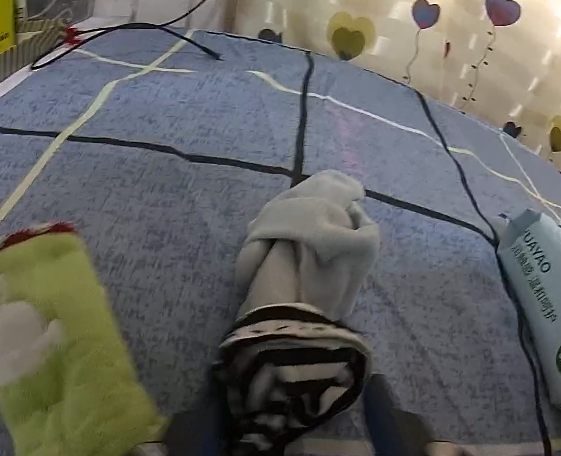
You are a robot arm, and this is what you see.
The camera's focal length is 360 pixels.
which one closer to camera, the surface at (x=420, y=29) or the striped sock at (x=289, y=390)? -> The nearer one is the striped sock at (x=289, y=390).
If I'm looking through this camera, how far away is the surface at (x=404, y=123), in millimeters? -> Roughly 361 millimeters.
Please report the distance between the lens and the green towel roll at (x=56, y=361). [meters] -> Close to 0.084 meters.
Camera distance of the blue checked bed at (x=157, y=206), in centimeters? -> Around 18.1 centimeters.
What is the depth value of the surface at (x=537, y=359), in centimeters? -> Close to 17.3 centimeters.
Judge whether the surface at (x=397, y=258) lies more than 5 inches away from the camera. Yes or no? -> Yes.
